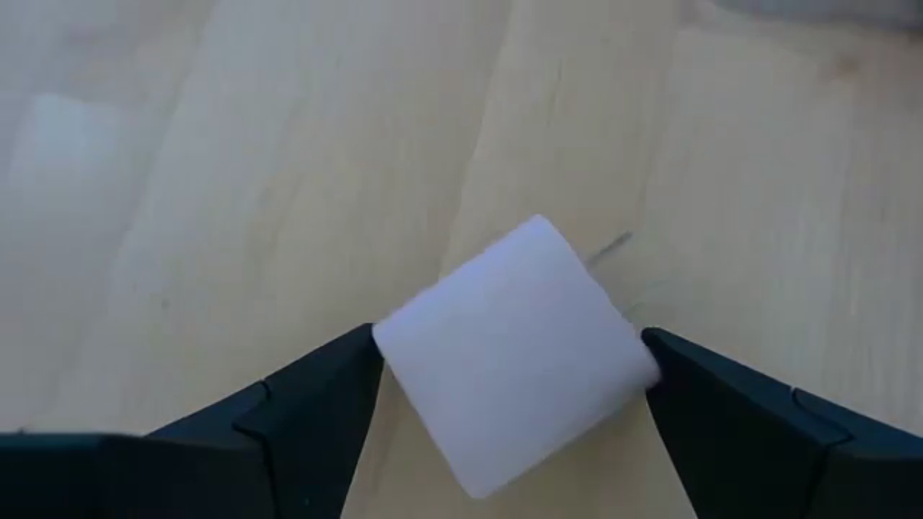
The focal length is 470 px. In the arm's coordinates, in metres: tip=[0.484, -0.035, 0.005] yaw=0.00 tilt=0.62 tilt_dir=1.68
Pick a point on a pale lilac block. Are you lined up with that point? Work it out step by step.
Pale lilac block: at (514, 353)
Where the gripper would land if it went straight down: (509, 345)
Error right in the image ~ 0.001 m
Error up in the image ~ -0.003 m
Image right, in the arm's axes = (cos(yaw), sin(yaw)) = (cos(0.00), sin(0.00)) = (1.000, 0.000)
Image up, in the arm's axes = (-sin(yaw), cos(yaw)) = (0.000, 1.000)
Move = error right * image right + error up * image up = 0.001 * (1.000, 0.000) + (-0.003) * (0.000, 1.000) = (0.001, -0.003) m
Goal = tip + move = (0.484, -0.035) + (0.001, -0.003) = (0.485, -0.038) m
Distance to move = sqrt(0.001**2 + (-0.003)**2) = 0.003 m
Lined up (within 0.02 m)? 0.003 < 0.02, so yes
